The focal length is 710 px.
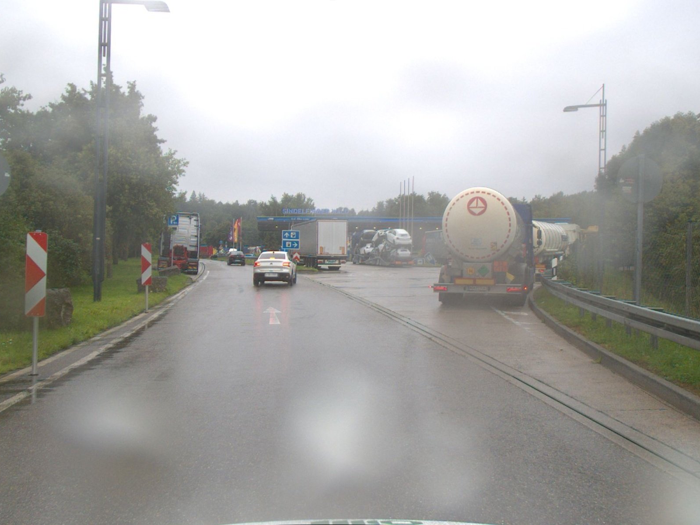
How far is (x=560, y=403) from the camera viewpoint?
24.1 feet

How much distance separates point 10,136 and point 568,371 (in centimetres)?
1116

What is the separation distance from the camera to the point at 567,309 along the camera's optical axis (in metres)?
16.4

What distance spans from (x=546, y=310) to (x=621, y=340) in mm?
7877

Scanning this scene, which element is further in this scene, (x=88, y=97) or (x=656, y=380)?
(x=88, y=97)

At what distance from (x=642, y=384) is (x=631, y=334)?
110 inches

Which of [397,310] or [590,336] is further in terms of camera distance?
[397,310]

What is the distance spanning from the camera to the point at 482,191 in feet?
65.7

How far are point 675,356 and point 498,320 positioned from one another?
23.5 ft

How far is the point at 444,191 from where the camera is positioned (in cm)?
2011

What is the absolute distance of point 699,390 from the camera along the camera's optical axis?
7.40 metres

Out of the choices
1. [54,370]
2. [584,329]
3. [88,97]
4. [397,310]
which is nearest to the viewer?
[54,370]

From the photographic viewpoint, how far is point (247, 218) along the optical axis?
5934cm

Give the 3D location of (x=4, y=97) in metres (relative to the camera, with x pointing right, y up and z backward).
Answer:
(-6.61, 3.01, -13.30)

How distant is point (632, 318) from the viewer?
10.1m

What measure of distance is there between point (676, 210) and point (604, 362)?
1573 inches

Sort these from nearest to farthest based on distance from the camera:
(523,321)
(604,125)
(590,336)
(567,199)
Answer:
(590,336), (523,321), (567,199), (604,125)

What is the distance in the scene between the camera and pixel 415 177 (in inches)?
792

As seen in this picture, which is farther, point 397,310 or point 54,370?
point 397,310

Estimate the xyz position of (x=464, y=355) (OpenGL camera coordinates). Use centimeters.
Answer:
(171, -133, -1062)

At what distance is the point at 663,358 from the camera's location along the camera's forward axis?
9.02 meters

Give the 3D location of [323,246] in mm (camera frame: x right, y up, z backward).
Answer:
(-2179, 1234, -57025)

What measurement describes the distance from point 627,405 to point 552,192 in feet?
41.5
